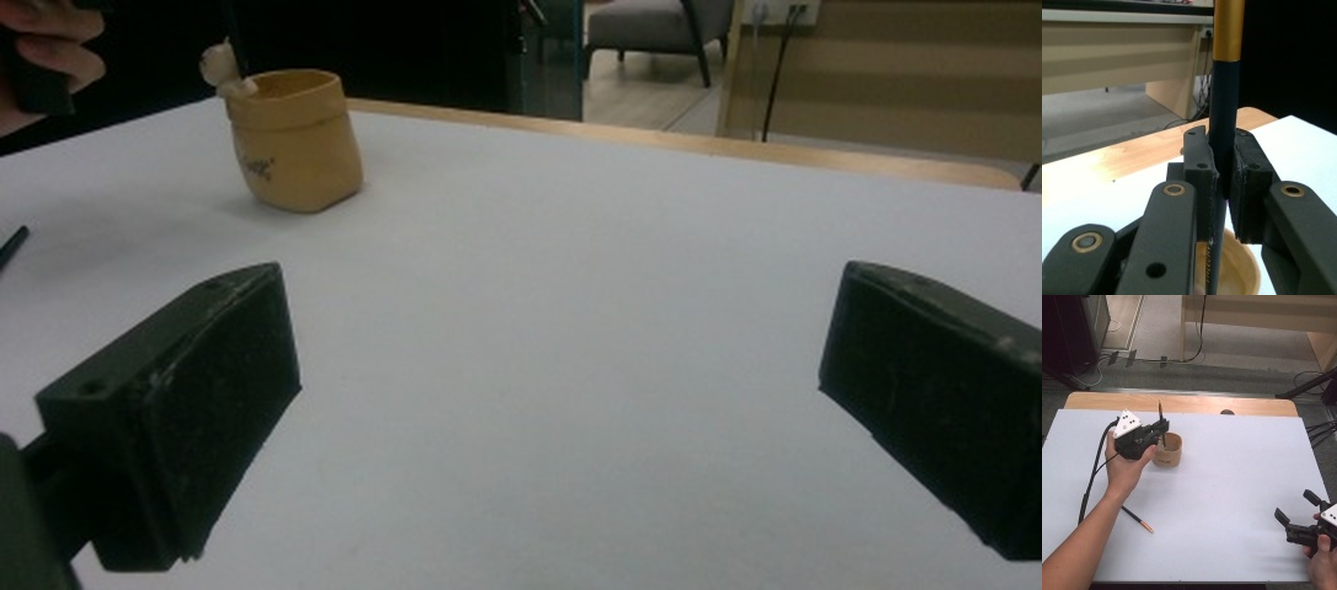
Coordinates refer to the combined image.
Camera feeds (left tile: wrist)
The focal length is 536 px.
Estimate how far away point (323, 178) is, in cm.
35.3
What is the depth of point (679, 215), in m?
0.327
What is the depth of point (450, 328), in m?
0.249
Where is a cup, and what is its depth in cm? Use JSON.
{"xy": [295, 139], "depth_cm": 33.2}
